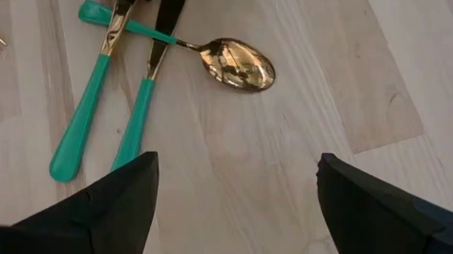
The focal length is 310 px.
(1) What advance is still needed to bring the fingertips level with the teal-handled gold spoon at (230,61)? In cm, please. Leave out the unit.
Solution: 12.6
